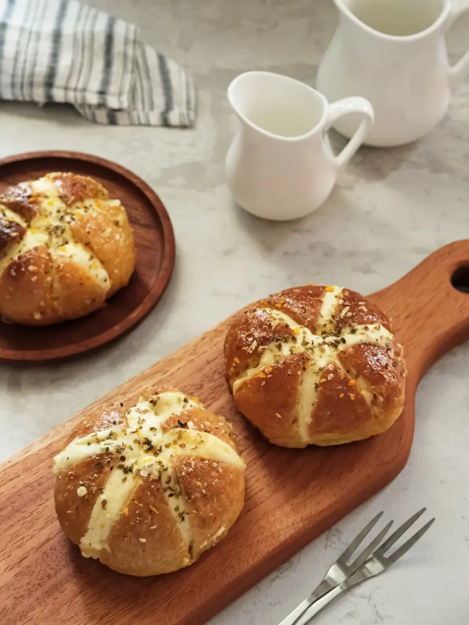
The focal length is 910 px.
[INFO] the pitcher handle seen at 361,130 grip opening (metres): 0.03
